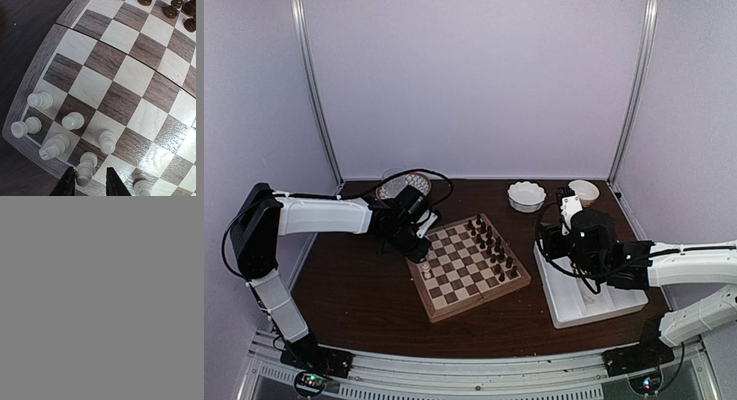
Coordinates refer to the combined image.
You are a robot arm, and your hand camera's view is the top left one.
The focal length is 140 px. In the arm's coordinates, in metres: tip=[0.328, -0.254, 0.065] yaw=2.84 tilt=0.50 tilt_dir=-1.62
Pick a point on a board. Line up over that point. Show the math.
Board: at (134, 81)
Spot straight below the gripper: (91, 173)
Error right in the picture: about 0.036 m
Error up in the picture: about 0.073 m
Picture right, in the arm's axes = (cos(yaw), sin(yaw)) = (cos(2.84), sin(2.84)) = (-0.955, 0.297)
Picture up, in the arm's axes = (-sin(yaw), cos(yaw)) = (-0.297, -0.955)
Move = error right * picture right + error up * picture up = 0.036 * (-0.955, 0.297) + 0.073 * (-0.297, -0.955) = (-0.056, -0.059) m
Goal = tip + move = (0.328, -0.254) + (-0.056, -0.059) = (0.272, -0.313) m
Length of the move = sqrt((-0.056)^2 + (-0.059)^2) = 0.081 m
Lined up to begin with (within 0.02 m)? 0.081 >= 0.02, so no
